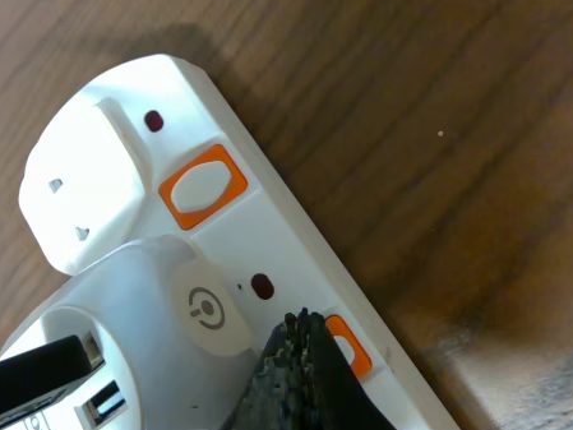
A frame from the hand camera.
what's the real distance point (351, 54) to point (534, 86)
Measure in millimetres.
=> Around 46 mm
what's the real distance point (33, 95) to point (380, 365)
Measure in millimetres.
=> Around 169 mm
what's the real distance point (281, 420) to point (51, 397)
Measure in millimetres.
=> Around 43 mm
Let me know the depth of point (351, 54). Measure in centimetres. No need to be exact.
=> Around 11 cm
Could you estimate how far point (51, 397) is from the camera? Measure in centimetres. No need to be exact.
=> Around 7 cm
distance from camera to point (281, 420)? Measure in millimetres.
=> Around 61 mm
